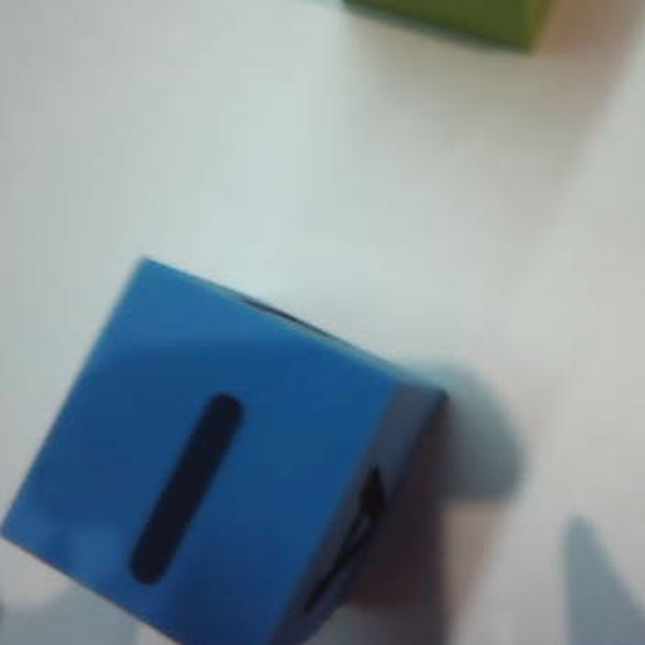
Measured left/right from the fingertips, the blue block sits 21 millimeters left.
